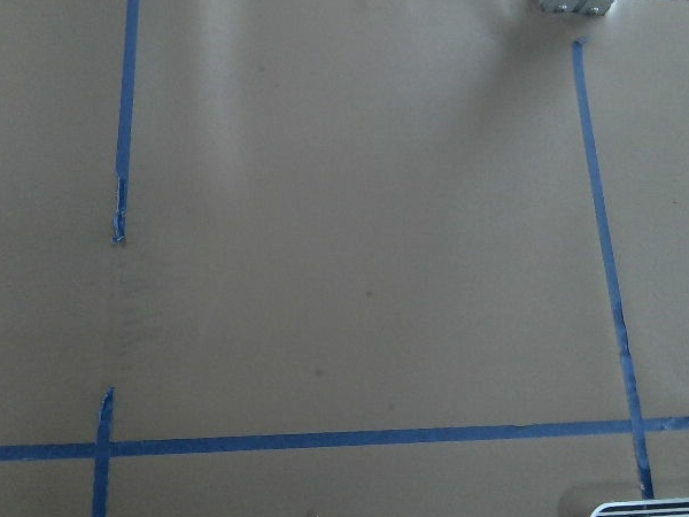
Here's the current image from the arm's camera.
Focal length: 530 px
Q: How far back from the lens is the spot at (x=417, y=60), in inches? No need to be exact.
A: 19 in
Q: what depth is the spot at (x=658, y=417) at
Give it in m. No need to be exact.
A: 0.43 m
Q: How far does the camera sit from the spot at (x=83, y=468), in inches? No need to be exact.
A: 14 in
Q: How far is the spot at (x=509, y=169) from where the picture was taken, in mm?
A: 463 mm
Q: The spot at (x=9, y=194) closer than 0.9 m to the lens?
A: Yes
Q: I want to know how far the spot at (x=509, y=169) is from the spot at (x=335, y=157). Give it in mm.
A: 151 mm
